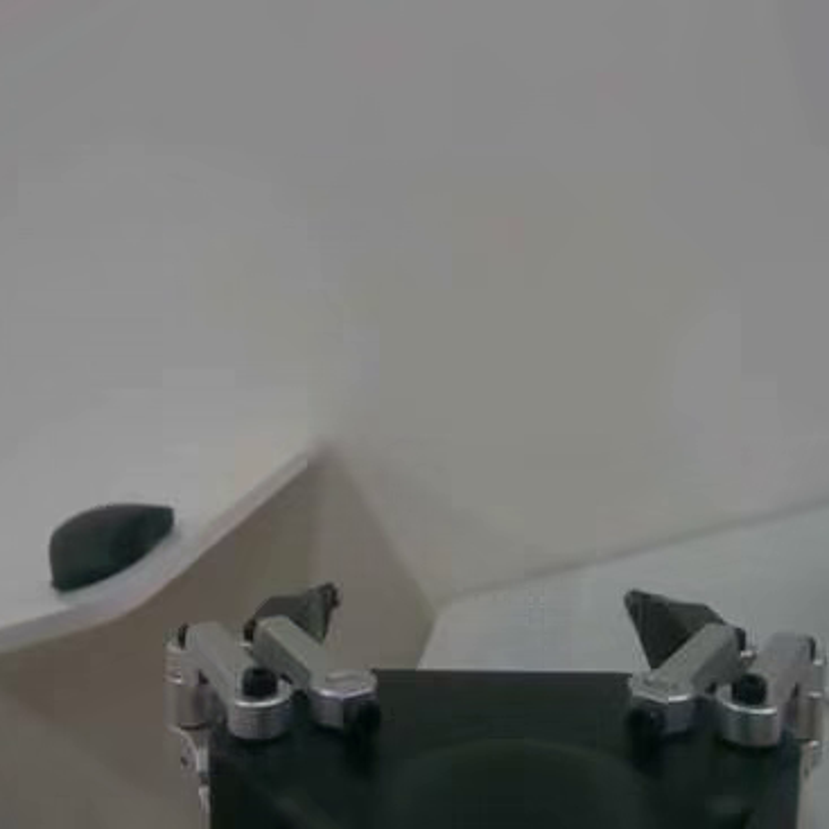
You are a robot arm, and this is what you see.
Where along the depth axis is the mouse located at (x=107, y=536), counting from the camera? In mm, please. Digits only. 481
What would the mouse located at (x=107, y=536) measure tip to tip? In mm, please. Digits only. 85
